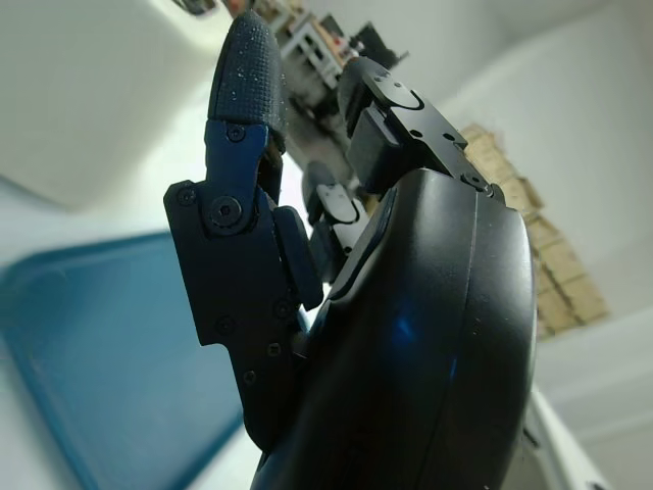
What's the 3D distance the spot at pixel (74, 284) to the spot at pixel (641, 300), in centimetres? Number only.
416.7
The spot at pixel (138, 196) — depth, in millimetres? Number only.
282
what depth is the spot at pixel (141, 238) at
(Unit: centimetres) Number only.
26.5
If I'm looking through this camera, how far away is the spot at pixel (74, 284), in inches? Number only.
8.1
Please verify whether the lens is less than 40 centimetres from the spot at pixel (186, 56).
yes
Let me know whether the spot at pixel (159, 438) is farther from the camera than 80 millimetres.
yes
